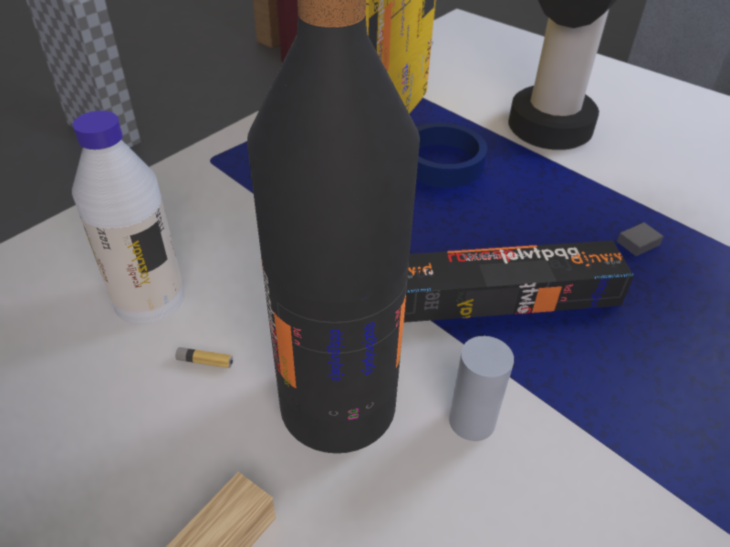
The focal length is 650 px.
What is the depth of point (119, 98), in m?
2.004
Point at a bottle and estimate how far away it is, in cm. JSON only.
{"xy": [125, 222], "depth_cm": 47.1}
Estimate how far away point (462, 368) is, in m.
0.429
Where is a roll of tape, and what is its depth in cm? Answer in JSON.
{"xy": [453, 139], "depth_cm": 74.5}
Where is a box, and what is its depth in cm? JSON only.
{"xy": [515, 281], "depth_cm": 53.5}
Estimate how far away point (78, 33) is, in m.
1.824
